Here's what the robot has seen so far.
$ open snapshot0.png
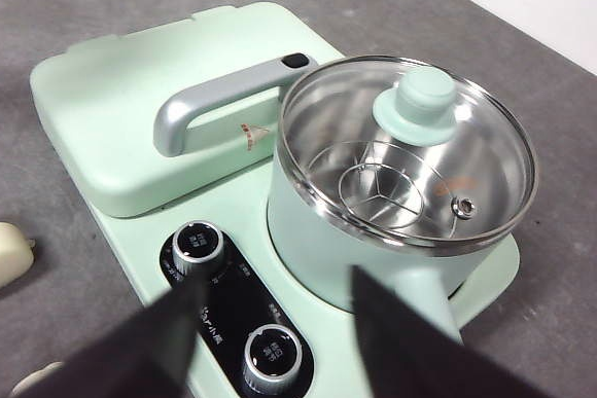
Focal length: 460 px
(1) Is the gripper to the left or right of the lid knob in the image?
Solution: Left.
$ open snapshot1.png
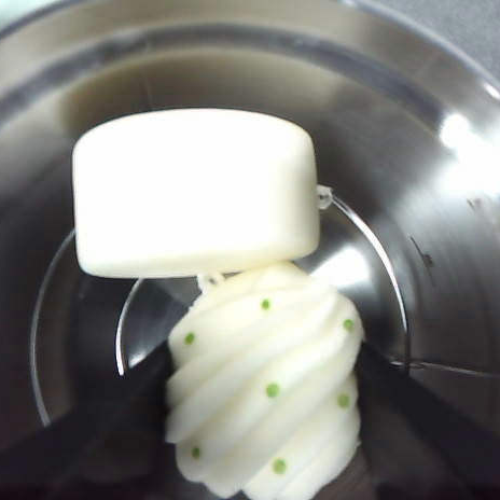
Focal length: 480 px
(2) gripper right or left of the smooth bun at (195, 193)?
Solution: Right.
